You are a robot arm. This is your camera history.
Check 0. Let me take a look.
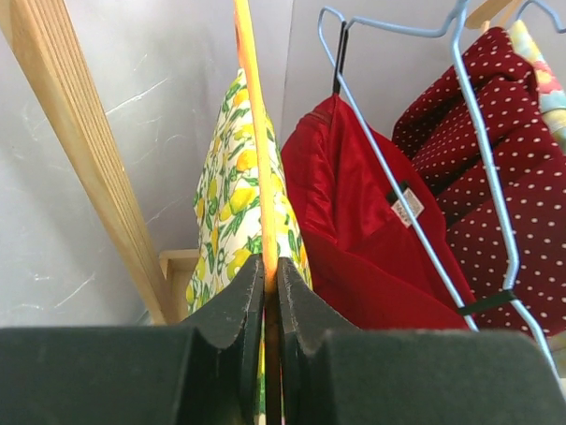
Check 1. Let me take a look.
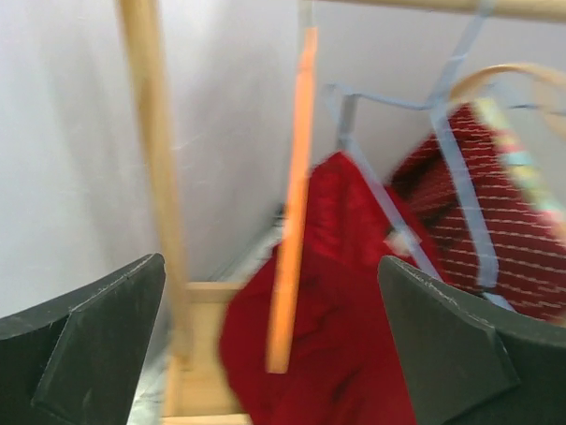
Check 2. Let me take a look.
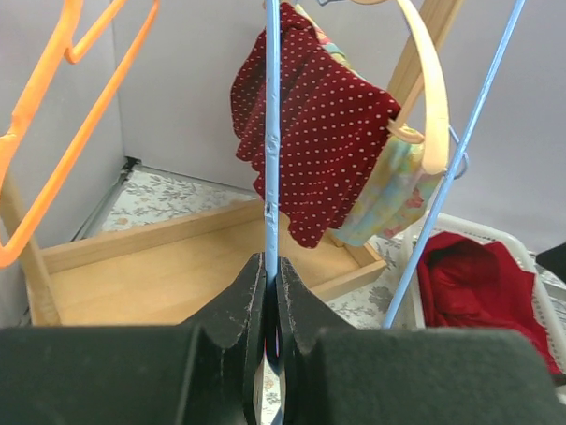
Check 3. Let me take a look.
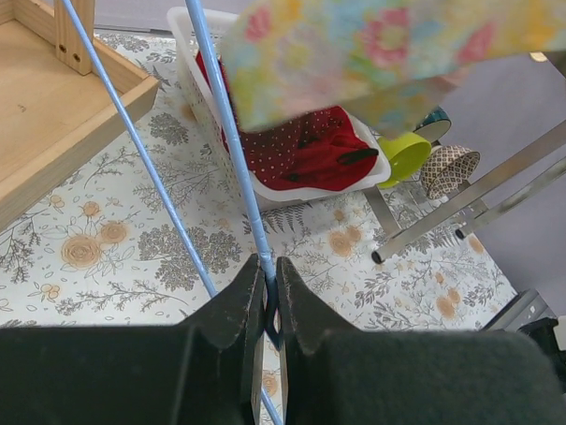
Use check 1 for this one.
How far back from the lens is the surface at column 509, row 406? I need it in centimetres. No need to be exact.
7 cm
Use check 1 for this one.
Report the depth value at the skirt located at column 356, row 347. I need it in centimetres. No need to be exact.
43 cm
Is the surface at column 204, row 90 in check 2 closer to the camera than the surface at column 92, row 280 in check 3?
Nope
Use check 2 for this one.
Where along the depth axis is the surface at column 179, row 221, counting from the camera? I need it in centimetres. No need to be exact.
66 cm
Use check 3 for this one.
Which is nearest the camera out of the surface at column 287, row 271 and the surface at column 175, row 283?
The surface at column 287, row 271
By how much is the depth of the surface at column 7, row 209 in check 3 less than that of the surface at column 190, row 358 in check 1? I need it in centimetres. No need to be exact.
25 cm
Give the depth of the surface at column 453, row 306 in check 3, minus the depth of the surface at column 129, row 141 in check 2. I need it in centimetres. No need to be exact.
-16 cm
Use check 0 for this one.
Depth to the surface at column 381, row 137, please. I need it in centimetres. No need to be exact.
42 cm
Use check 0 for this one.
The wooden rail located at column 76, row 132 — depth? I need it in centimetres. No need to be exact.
23 cm
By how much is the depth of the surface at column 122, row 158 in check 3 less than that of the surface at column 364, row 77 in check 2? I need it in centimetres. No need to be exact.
19 cm
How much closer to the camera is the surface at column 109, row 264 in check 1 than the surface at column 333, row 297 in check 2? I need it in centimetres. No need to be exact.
21 cm
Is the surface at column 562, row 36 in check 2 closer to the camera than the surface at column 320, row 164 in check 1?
Nope
